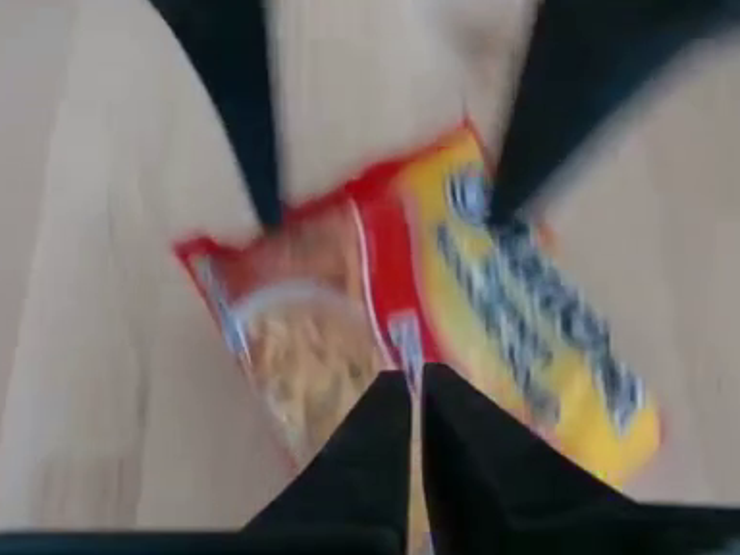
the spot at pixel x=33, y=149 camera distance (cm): 22.6
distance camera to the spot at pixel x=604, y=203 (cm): 24.1
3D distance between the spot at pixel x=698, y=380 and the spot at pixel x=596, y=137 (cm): 13.2
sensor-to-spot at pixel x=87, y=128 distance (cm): 23.1
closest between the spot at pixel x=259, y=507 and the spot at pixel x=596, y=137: spot at pixel x=596, y=137
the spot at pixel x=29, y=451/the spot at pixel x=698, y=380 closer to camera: spot at pixel x=29, y=451
